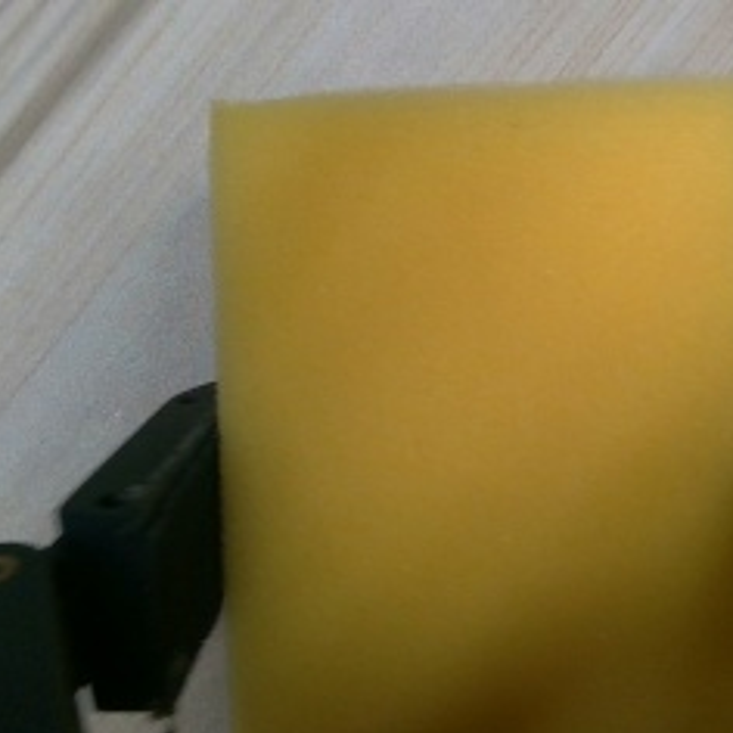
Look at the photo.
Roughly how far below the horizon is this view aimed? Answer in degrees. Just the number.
84
